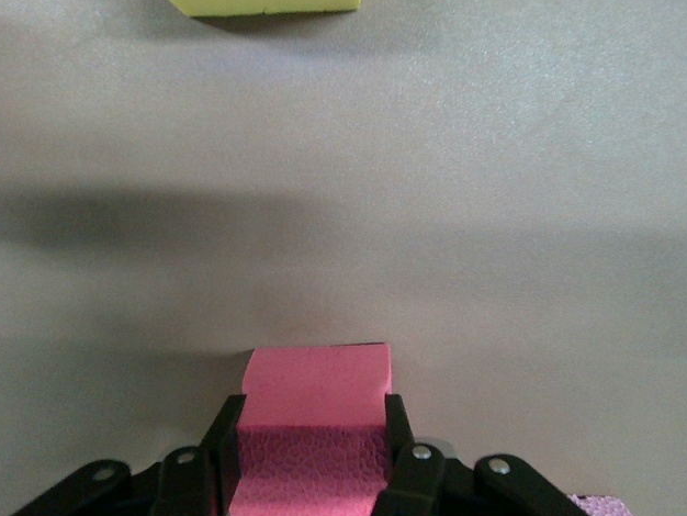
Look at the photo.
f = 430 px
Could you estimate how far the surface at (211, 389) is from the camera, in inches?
approximately 7.7 in
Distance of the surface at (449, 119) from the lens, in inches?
approximately 6.6 in
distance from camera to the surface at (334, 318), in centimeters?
approximately 18.9 cm
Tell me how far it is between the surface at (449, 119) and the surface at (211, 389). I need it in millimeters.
approximately 158 mm
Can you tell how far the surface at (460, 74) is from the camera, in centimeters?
approximately 16.4 cm
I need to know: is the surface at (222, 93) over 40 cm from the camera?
nope
